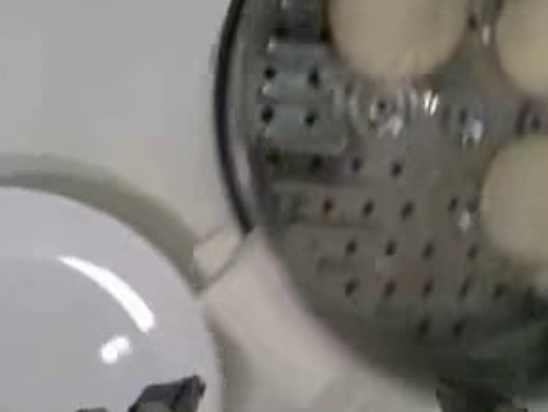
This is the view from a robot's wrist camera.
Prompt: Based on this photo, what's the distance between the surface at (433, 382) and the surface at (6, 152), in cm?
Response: 33.2 centimetres

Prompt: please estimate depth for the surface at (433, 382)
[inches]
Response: 11.7 inches

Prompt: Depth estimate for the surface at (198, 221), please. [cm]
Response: 48.1 centimetres

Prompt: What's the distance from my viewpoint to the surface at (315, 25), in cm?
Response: 33.9 centimetres

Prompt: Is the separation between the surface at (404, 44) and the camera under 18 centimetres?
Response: no

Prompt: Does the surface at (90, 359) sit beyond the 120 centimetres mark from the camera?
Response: no

